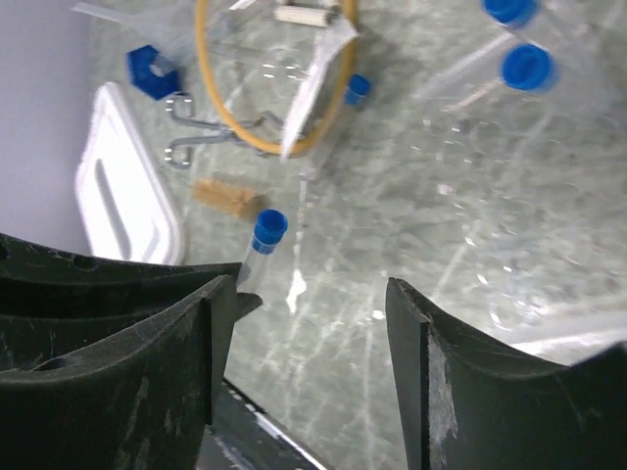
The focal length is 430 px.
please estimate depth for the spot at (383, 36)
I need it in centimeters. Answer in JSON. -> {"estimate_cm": 26.0}
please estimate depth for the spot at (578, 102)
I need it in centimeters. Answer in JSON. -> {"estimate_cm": 18.6}
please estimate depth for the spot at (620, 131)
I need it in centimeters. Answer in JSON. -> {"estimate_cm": 17.6}
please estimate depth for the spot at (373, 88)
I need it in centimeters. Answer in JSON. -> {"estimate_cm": 26.9}
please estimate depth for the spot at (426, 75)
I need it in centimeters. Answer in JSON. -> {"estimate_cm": 24.1}
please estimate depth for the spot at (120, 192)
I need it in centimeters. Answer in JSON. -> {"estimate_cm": 54.6}
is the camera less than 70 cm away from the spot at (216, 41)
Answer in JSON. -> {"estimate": true}
